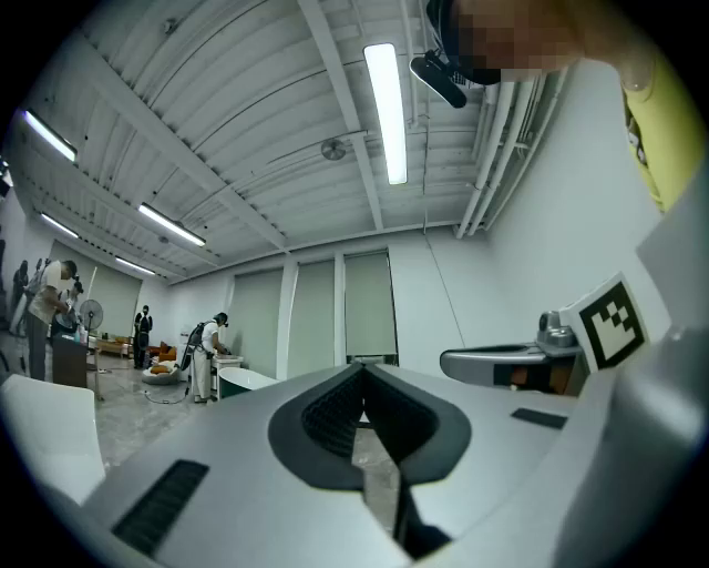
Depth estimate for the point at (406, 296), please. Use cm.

221 centimeters.

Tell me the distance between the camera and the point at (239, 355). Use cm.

266 centimeters.

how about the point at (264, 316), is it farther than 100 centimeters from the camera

Yes.

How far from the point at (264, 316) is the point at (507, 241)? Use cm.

402 centimeters.

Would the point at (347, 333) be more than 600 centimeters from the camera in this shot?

No.

